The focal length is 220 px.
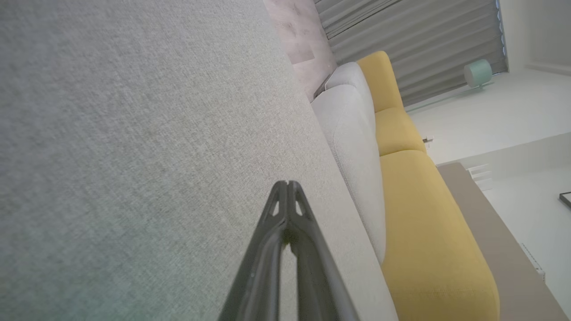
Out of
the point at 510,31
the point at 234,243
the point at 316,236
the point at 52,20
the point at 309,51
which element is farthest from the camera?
the point at 510,31

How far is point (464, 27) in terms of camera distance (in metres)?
2.694

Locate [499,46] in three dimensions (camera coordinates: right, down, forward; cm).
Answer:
(280.1, -161.7, 268.1)

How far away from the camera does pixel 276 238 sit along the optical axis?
74 millimetres

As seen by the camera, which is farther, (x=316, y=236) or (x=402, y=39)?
(x=402, y=39)

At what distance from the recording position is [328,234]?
0.273 meters

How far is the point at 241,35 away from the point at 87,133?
189 millimetres

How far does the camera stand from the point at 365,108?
4.717 feet

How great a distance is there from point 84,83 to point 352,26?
3.696 m

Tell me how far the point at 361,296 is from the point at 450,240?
750mm

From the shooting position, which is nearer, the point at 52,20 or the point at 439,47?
the point at 52,20

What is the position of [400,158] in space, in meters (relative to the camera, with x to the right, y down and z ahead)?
(0.807, -0.079, 1.524)

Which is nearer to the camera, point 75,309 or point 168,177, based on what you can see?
point 75,309

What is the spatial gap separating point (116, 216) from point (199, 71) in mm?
115

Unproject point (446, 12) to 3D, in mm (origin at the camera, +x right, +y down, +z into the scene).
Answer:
(2070, -2030, 2673)

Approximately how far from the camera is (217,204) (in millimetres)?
146

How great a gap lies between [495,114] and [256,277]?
9.418 ft

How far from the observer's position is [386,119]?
89.43 inches

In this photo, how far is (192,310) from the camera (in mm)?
118

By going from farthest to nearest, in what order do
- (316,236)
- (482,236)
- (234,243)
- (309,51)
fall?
(309,51)
(482,236)
(234,243)
(316,236)

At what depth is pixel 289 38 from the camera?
160.5 cm

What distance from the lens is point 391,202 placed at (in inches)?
45.87

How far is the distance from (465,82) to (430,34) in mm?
846
